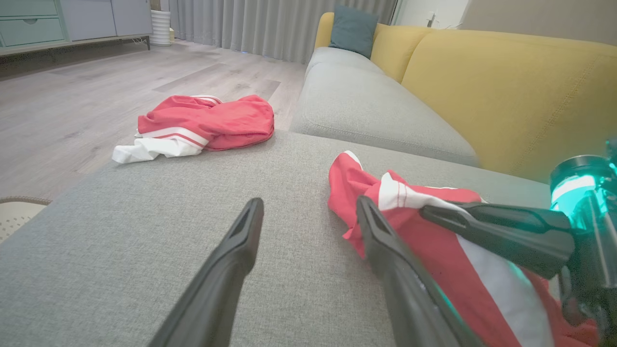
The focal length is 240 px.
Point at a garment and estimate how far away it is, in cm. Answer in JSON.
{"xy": [194, 123], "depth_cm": 32.0}
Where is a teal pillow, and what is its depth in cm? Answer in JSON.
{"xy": [354, 27], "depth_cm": 239.5}
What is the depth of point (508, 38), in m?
0.755
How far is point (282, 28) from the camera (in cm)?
324.2
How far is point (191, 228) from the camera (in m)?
0.229
